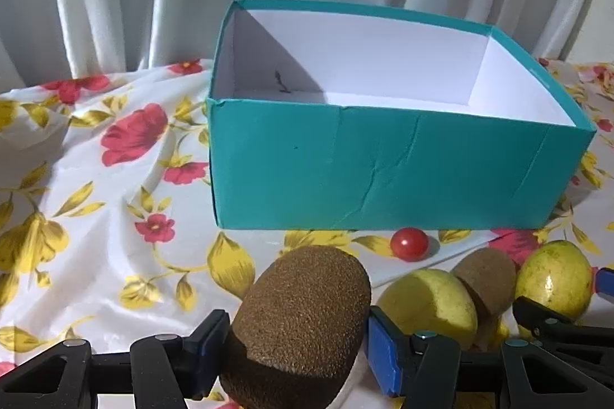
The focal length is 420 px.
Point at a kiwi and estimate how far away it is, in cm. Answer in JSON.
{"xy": [296, 334], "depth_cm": 11.9}
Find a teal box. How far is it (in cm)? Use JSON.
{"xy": [349, 117], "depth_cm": 23.7}
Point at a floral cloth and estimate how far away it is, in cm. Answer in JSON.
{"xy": [17, 223], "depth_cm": 29.3}
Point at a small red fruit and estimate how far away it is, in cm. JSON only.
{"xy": [408, 243], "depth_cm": 28.5}
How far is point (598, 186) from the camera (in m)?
0.383
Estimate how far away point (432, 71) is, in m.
0.431
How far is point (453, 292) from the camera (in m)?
0.210
